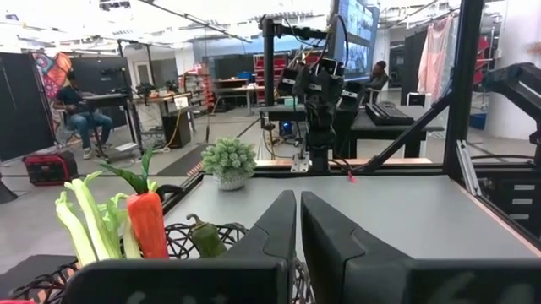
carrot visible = Yep.
